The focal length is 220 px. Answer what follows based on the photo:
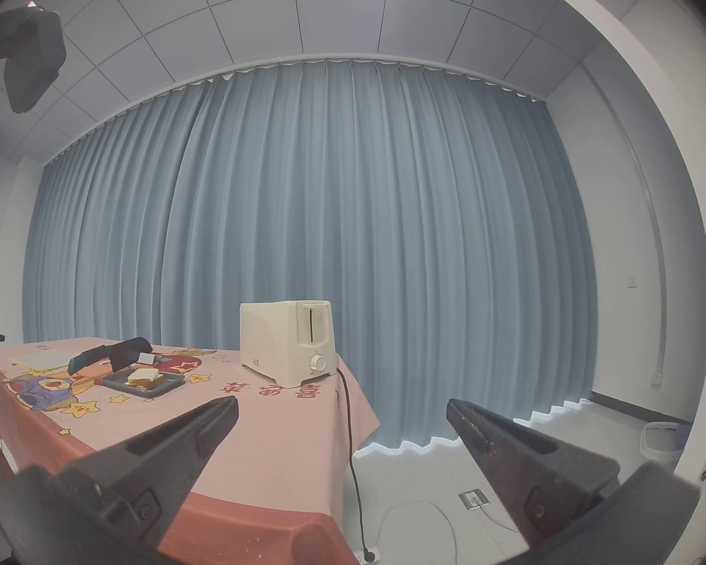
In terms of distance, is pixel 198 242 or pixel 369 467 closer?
pixel 369 467

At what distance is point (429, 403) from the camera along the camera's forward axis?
3.885 feet

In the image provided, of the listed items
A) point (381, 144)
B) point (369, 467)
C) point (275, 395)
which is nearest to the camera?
point (275, 395)

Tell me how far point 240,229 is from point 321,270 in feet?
1.845

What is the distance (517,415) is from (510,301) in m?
0.839

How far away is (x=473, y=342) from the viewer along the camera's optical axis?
123.9cm

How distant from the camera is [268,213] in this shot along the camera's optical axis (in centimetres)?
124.8

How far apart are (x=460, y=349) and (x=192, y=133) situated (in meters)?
2.356

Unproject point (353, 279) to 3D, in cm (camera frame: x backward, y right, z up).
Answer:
(-124.6, 0.1, 1.5)

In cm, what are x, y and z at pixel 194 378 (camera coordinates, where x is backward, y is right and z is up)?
(-38.4, -33.5, -20.1)

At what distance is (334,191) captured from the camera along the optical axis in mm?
1289

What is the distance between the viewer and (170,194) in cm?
120.6

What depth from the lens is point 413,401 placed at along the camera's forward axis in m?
1.195

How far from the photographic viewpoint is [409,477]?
0.921 meters

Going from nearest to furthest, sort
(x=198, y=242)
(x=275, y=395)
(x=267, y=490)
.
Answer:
(x=267, y=490) → (x=275, y=395) → (x=198, y=242)

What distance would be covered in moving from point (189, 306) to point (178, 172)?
987 mm

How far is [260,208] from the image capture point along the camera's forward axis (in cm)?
123.9

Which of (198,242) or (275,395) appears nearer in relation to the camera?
(275,395)

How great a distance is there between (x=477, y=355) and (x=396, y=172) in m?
1.236

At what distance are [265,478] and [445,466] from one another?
1341 mm

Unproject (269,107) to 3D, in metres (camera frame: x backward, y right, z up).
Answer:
(-1.307, -0.584, 1.266)

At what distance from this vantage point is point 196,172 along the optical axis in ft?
4.174

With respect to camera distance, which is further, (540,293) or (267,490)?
(540,293)
